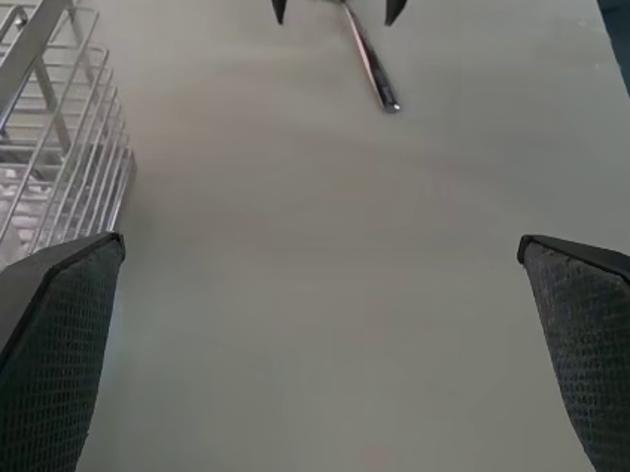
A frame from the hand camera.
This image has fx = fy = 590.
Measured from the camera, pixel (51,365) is 6.9 cm away.
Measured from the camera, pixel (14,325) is 6.4 cm away.
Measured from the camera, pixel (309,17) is 41.6 cm away.
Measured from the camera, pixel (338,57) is 39.2 cm away.
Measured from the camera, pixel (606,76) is 40.6 cm away.
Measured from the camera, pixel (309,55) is 39.1 cm away.
